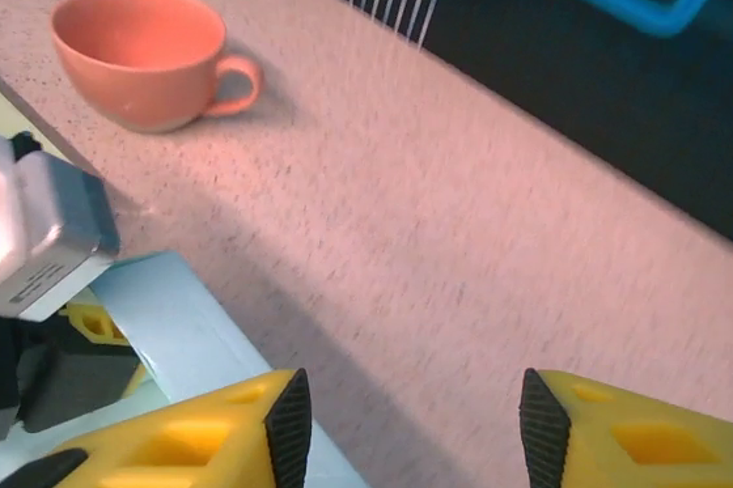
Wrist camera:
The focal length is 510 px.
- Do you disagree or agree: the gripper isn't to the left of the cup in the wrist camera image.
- Agree
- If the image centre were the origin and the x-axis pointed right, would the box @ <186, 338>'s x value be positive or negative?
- Negative
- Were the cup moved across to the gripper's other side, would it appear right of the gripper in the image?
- Yes
